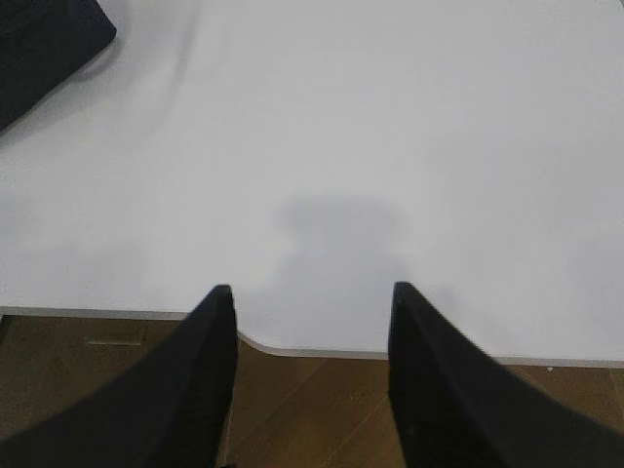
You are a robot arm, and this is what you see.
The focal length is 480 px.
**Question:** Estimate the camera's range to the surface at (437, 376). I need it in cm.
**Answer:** about 8.2 cm

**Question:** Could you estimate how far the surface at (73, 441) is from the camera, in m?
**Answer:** about 0.062 m

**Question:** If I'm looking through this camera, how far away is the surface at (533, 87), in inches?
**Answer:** about 19.6 in

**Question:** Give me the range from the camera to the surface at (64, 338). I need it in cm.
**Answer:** about 106.6 cm

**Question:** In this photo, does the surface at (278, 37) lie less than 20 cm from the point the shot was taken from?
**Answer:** no

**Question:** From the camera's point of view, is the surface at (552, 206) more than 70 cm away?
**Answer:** no

